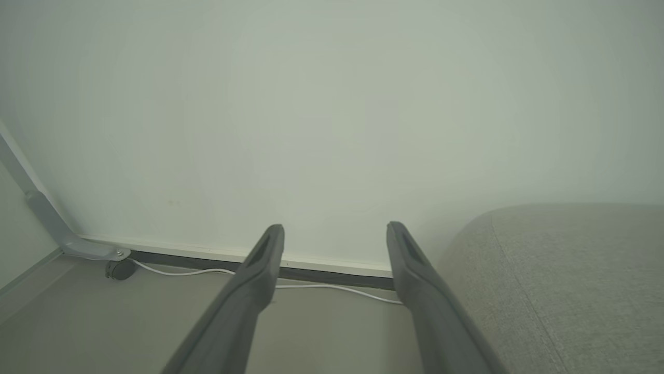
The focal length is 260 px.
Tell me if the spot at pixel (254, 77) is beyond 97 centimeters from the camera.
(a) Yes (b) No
b

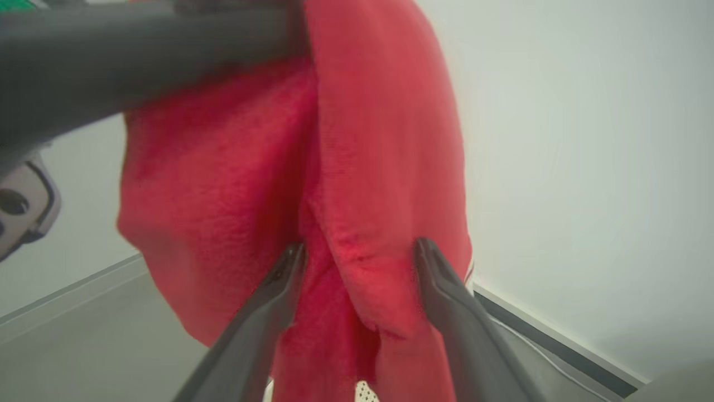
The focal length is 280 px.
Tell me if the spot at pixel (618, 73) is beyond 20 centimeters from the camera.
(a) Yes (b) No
a

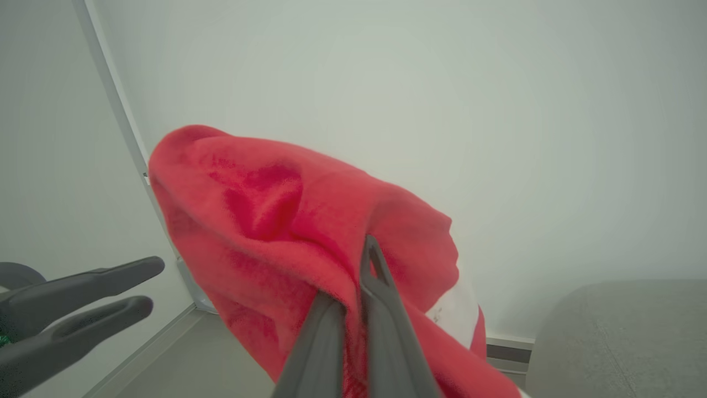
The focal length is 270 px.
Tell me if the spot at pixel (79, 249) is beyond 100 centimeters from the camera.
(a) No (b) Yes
a

